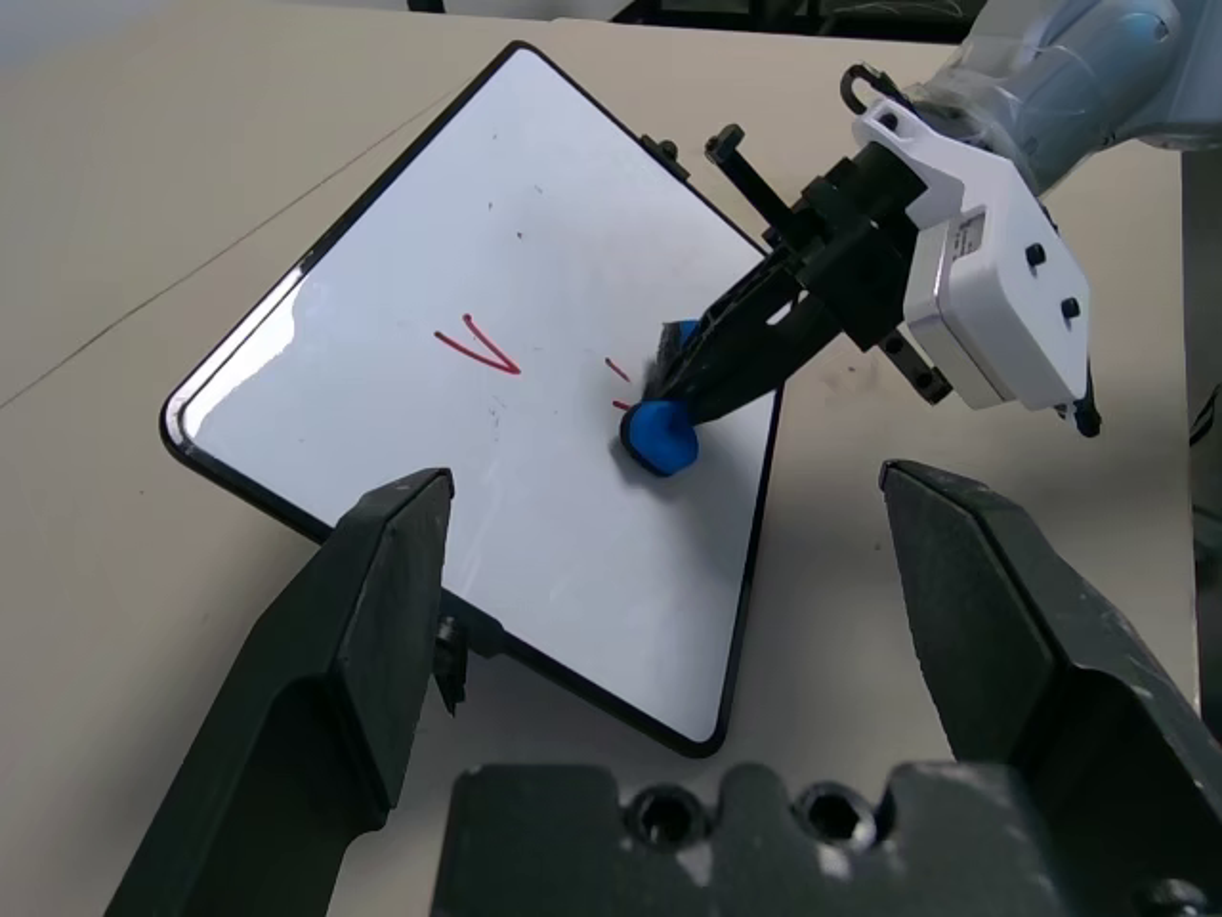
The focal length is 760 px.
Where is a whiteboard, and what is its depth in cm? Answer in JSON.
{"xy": [527, 228], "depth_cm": 32.1}
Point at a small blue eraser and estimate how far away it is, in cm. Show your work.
Pixel: (655, 428)
Edge pixels: (641, 402), (675, 470)
Size in pixels = √((675 − 641)² + (470 − 402)²) = 76 px
Actual size ≈ 3.0 cm
Distance from the camera = focal length × actual size ÷ size in pixels = 760 × 3.0 ÷ 76 = 30.0 cm
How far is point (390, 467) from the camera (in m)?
0.231
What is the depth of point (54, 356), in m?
0.412
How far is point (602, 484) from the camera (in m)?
0.284
